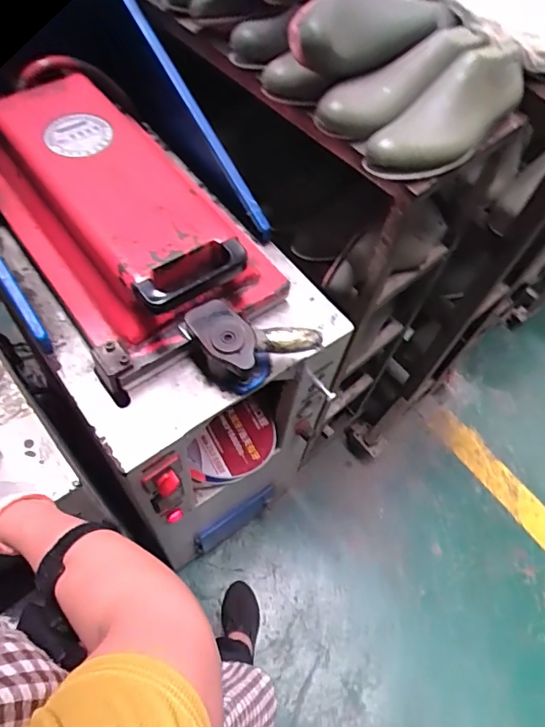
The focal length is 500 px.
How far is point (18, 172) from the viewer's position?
2.523 feet

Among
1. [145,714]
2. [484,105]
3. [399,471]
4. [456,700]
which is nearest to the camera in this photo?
[145,714]

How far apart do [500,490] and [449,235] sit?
977 mm

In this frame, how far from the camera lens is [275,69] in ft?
2.21

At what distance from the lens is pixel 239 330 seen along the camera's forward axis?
2.166 ft

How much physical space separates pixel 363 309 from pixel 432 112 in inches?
12.01

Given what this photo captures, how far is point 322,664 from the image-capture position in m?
1.28

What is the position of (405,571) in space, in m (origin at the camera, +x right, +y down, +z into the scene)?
(0.377, 0.591, 1.417)

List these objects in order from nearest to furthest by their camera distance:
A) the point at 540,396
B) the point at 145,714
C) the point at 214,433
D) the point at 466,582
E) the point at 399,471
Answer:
the point at 145,714 → the point at 214,433 → the point at 466,582 → the point at 399,471 → the point at 540,396

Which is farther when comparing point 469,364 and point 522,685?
point 469,364

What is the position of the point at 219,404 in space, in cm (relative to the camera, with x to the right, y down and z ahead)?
(-7.3, 5.7, 68.7)

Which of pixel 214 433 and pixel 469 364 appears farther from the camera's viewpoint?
pixel 469 364

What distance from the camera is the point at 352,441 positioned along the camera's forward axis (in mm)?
1555

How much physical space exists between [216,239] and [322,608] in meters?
1.11

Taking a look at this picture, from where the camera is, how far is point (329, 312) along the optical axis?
0.77 meters

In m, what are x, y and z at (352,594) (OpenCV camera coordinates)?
(0.220, 0.641, 1.379)

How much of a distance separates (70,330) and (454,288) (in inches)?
30.95

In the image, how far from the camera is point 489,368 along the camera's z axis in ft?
5.92

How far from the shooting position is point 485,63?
62.4cm

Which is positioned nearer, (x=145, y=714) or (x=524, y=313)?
(x=145, y=714)

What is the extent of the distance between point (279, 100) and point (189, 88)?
0.28 meters

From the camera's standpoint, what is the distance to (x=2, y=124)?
0.75 meters

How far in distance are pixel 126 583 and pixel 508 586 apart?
4.654 ft
